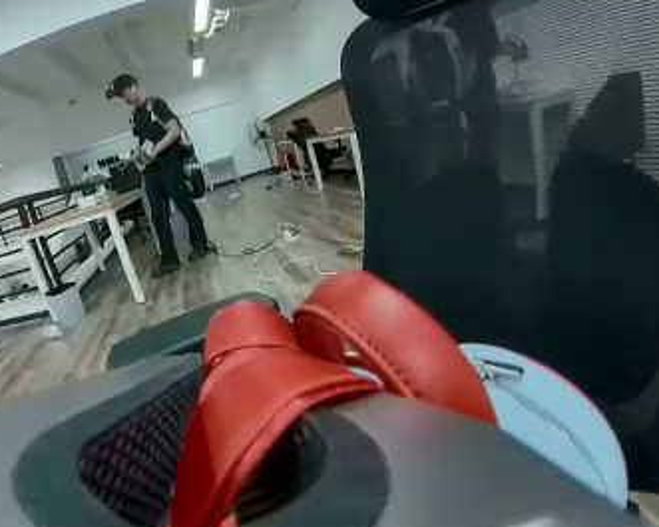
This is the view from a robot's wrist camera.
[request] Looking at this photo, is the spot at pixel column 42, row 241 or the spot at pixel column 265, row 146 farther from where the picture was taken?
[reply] The spot at pixel column 265, row 146 is further.
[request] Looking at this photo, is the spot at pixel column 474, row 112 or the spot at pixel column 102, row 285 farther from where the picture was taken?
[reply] The spot at pixel column 102, row 285 is further.
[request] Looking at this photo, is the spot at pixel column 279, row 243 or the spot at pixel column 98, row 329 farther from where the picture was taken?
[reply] The spot at pixel column 279, row 243 is further.
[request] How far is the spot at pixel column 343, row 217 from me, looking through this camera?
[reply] 284 cm.
